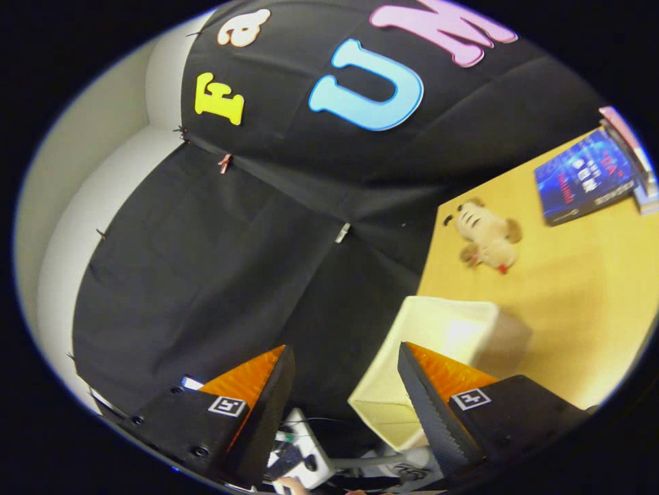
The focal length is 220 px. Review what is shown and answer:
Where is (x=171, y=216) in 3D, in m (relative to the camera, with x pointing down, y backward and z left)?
(-0.186, -0.917, 0.790)

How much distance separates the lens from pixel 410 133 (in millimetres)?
587

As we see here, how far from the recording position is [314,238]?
1.034 meters

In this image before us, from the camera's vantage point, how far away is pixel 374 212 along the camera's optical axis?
100.6cm

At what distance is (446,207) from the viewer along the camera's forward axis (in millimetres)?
788

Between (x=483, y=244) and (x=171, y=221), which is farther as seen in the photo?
(x=171, y=221)

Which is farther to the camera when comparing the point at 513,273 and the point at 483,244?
the point at 483,244

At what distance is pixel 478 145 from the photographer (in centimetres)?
49.4

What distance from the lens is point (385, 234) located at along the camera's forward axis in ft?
3.437

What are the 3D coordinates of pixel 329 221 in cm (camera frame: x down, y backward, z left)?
(-14.3, -107.9, -0.1)

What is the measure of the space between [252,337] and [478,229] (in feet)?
2.925

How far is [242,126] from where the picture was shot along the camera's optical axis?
0.844 metres

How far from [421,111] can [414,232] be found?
0.649 meters

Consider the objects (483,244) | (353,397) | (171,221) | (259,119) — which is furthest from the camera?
(171,221)

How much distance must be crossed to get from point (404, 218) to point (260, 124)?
31.69 inches

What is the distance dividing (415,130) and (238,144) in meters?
0.859

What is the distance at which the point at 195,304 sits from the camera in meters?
0.800

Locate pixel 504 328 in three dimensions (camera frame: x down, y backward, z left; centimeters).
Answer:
(12.6, -22.0, -23.9)

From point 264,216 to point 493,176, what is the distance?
0.960 m

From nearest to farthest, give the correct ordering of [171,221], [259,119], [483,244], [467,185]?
1. [483,244]
2. [467,185]
3. [259,119]
4. [171,221]

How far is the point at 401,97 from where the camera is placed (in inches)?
18.66

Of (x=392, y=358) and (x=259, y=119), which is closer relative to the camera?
(x=392, y=358)

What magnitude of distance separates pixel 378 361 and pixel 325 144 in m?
0.824
